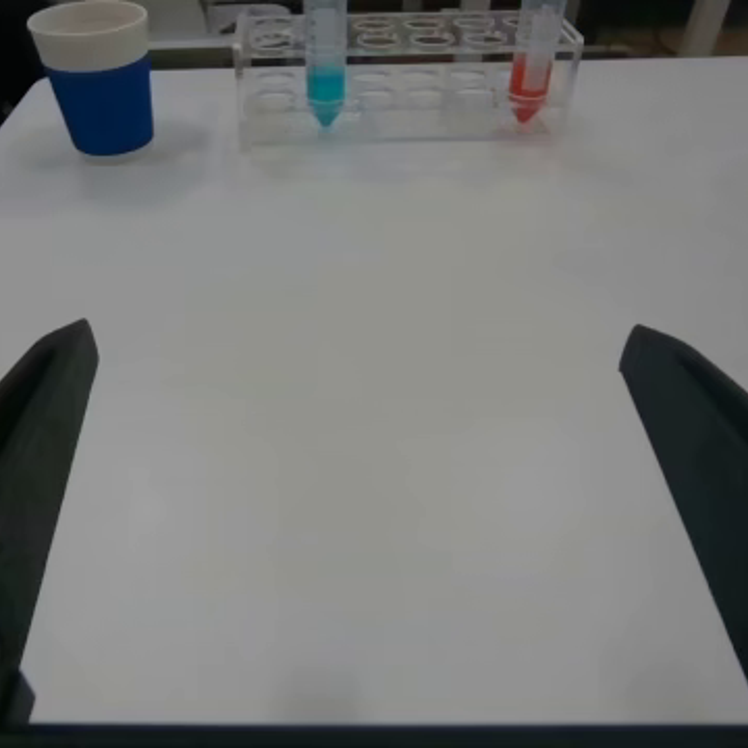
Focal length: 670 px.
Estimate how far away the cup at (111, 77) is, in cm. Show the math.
True size ≈ 6.3 cm
Edge pixels: (51, 81), (149, 75)
Size in the image = sqrt((149 - 51)^2 + (81 - 75)^2) = 98 px
Distance from the camera = focal length * true size / size in the image = 670 * 6.3 / 98 = 43.1 cm
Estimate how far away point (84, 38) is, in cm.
41.5
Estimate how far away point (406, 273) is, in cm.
37.9
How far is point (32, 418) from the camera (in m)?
0.109
